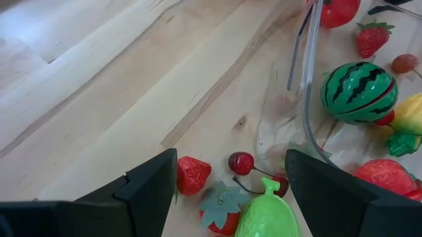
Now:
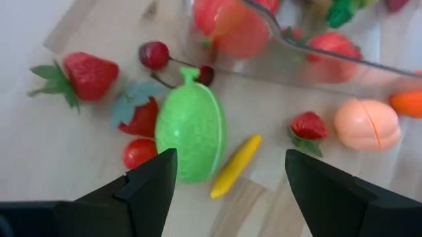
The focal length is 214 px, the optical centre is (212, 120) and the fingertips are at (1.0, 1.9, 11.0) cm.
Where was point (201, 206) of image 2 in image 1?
out of view
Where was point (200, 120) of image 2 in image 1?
[277, 232]
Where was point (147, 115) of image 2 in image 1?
[234, 220]
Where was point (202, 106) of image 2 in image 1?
[279, 218]
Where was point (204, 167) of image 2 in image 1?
out of view
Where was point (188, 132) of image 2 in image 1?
out of view
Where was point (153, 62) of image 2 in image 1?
[241, 170]
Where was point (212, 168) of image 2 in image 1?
out of view
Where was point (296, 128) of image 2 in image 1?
out of view
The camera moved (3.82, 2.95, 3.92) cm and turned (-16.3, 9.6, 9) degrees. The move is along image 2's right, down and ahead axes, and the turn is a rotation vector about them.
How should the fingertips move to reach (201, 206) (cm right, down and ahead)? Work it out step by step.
In image 1: out of view, so can't triangulate
Estimated depth: about 17.6 cm
Right of the camera = (x - centre x) * depth / focal length = (201 - 212) * 17.6 / 214 = -0.9 cm
Down from the camera = (y - centre y) * depth / focal length = (206 - 120) * 17.6 / 214 = 7.1 cm
From the fingertips = (right, down, depth) - fingertips = (-0.9, 7.1, 17.6) - (1.0, 1.9, 11.0) = (-1.9, 5.2, 6.6) cm
Would closing now pinch that exact spot? no
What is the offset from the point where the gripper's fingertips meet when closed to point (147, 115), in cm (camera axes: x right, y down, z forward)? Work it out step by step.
In image 1: (234, 220)
Lens distortion: small
With the camera's turn undone = (234, 220) rotated by (16.3, -9.6, -9) degrees = (207, 151)
Shift in x = 207 - 147 = 60 px
Pixels from centre = 207 - 212 = -5 px
Depth = (focal length * move right - pixels from centre * move ahead) / shift = (214 * 3.82 - (-5) * 3.92) / 60 = (817.48 - (-19.6)) / 60 = 837.08 / 60 = 14.0 cm
Right of the camera = (x - centre x) * depth / focal length = (147 - 212) * 14.0 / 214 = -4.3 cm
Down from the camera = (y - centre y) * depth / focal length = (115 - 120) * 14.0 / 214 = -0.3 cm
From the fingertips = (right, down, depth) - fingertips = (-4.3, -0.3, 14.0) - (1.0, 1.9, 11.0) = (-5.3, -2.2, 3.0) cm
Would closing now pinch that exact spot? no
